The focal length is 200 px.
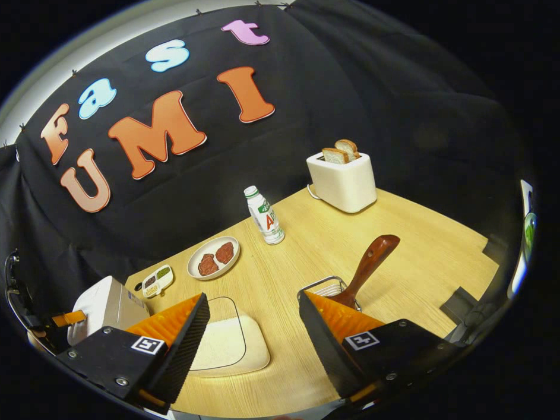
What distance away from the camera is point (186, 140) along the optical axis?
63.7 cm

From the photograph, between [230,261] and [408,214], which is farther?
[230,261]

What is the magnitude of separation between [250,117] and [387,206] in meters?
0.627

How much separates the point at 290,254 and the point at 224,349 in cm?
30.3

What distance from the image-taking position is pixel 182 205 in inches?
29.24

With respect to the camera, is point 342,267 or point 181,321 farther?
point 342,267

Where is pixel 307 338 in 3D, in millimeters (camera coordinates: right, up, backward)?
(59, -248, -256)

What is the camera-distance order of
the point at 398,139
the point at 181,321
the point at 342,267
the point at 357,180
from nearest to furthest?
the point at 181,321 < the point at 342,267 < the point at 357,180 < the point at 398,139

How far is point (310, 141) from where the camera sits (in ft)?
2.690

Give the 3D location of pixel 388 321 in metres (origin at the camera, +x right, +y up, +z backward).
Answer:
(0.192, -0.204, -0.226)

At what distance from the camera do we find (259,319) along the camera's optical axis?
327 mm

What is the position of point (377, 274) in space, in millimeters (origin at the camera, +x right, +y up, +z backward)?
(199, -140, -323)

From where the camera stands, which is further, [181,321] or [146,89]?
[146,89]

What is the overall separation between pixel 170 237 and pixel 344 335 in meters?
0.896

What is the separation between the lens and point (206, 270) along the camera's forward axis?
0.519 meters

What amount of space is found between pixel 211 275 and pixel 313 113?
84.2 cm

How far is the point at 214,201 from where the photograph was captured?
78.6 centimetres

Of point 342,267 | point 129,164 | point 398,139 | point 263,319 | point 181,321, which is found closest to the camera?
point 181,321

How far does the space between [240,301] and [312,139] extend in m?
0.783

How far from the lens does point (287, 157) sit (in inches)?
32.09

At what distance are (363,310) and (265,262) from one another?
290 millimetres

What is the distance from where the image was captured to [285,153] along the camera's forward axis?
0.806 meters

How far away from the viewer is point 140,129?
54.0 cm
